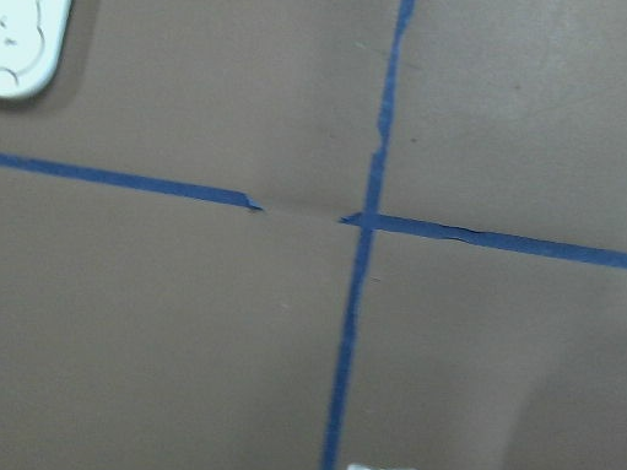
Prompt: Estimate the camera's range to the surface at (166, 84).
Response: 17 in

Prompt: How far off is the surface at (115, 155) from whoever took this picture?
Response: 17 in

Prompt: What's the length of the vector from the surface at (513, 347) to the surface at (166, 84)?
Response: 12 in

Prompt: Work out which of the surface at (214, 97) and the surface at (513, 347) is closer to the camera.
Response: the surface at (513, 347)

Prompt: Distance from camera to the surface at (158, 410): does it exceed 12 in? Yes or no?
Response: yes

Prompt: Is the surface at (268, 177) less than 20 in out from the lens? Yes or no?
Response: yes

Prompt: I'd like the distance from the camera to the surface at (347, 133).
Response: 15 in

